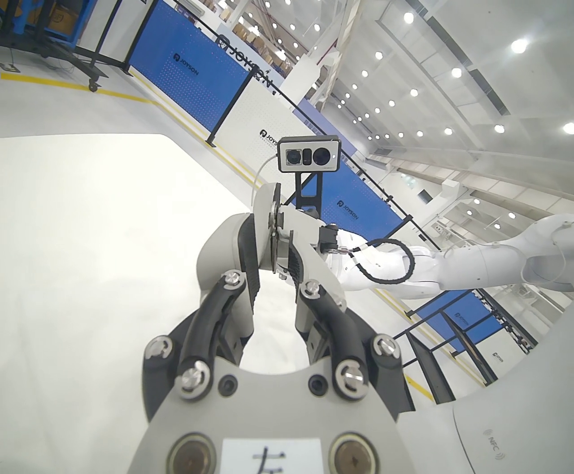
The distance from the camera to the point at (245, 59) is 251 cm.
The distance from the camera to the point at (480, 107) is 371 cm.
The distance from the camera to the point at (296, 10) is 479 cm.
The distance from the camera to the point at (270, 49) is 558 cm.
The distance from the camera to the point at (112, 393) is 19 cm.
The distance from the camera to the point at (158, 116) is 240 cm.
